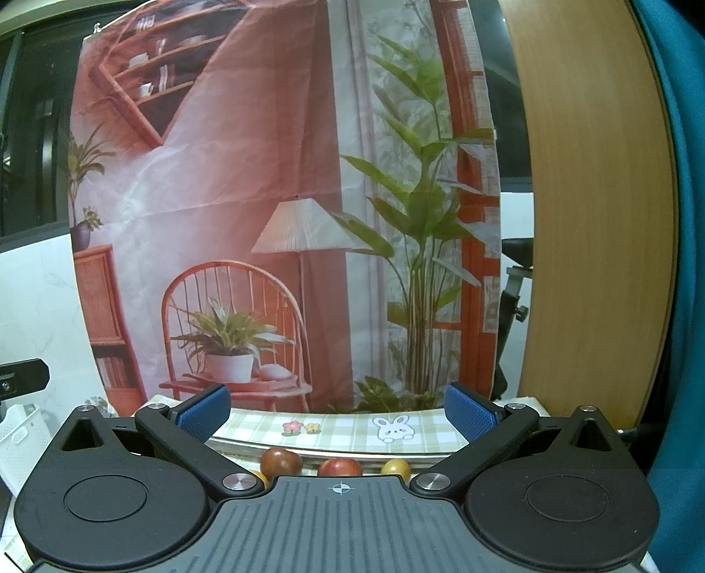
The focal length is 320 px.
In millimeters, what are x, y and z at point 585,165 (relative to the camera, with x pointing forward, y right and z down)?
(427, 447, -260)

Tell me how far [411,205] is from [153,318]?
75.6 centimetres

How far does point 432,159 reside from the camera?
2.302 ft

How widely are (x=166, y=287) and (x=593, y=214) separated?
99.4 centimetres

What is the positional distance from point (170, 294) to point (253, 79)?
60.5 cm

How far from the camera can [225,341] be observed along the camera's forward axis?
0.847 metres

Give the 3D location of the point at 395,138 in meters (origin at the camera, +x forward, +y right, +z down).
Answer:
(0.693, 0.136, -0.400)

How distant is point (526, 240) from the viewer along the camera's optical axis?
89.8cm

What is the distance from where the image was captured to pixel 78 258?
2.609 feet

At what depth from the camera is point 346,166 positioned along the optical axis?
716 mm

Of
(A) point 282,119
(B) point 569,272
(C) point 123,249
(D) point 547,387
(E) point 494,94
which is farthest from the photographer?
(E) point 494,94

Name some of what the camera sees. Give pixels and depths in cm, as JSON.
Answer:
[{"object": "table", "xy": [344, 430], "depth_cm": 62.2}]

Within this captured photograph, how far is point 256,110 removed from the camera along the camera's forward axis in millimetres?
685

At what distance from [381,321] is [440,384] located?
0.796 ft

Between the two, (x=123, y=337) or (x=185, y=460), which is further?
(x=123, y=337)

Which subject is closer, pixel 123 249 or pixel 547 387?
pixel 547 387

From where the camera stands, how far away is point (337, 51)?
2.085ft

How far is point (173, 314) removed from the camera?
2.730 feet
